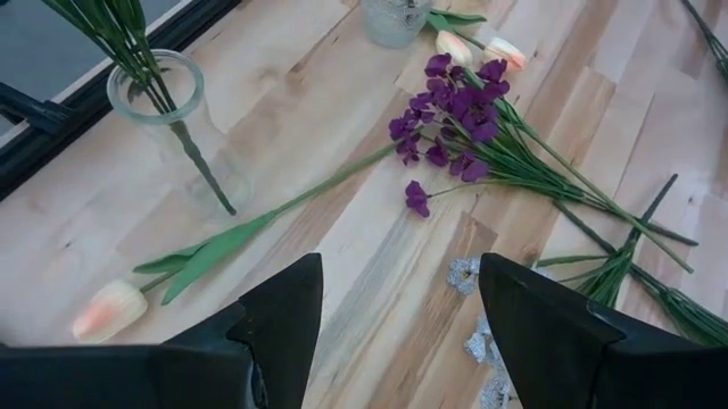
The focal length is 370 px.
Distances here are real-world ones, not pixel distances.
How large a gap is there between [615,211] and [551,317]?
1.215 ft

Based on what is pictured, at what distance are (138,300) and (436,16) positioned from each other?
413 millimetres

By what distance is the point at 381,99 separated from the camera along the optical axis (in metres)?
0.383

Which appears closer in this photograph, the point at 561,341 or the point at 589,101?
the point at 561,341

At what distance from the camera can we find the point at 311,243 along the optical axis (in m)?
0.319

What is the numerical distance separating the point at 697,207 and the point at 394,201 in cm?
33.6

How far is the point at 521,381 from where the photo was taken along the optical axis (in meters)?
0.084

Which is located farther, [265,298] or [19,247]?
[19,247]

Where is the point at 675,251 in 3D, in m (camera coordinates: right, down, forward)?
(0.313, 0.044, 0.370)

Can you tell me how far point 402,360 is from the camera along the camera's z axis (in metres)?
0.296

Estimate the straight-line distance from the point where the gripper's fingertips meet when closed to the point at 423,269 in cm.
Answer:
22.1

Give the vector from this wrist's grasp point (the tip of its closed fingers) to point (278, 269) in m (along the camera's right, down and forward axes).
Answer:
(-0.084, 0.032, 0.197)

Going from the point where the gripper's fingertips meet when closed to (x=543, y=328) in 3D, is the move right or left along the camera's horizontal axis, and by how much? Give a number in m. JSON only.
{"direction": "right", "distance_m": 0.026}

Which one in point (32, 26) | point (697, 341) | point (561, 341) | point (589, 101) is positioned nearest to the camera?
point (561, 341)

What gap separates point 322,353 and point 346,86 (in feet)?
0.850

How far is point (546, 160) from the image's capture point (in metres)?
0.386

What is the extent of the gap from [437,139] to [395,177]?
5.7 cm

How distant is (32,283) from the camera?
10.89 inches

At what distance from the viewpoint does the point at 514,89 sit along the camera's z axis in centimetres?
41.6

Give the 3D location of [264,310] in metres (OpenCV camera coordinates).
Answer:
(-0.020, 0.019, 0.070)

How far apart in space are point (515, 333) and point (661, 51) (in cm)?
57.3

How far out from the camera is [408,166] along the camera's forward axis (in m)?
0.360

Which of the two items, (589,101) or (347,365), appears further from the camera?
(589,101)

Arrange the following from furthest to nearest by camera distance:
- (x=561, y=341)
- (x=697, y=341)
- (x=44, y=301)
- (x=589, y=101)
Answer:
1. (x=589, y=101)
2. (x=697, y=341)
3. (x=44, y=301)
4. (x=561, y=341)

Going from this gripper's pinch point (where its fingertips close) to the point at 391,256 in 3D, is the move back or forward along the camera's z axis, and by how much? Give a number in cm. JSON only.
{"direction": "forward", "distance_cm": 21.6}

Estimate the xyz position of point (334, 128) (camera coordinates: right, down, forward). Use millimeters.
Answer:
(-32, -79, 363)

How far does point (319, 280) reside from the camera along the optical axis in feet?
0.324
